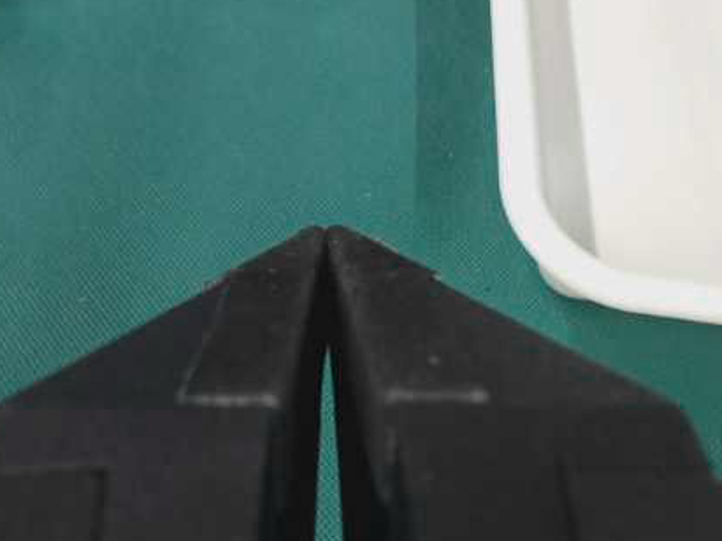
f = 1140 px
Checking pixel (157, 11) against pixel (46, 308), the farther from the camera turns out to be pixel (157, 11).
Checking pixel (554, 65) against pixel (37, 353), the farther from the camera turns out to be pixel (554, 65).
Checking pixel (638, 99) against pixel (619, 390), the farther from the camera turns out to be pixel (638, 99).
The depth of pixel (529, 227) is 26cm.
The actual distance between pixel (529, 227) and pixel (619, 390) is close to 18cm.
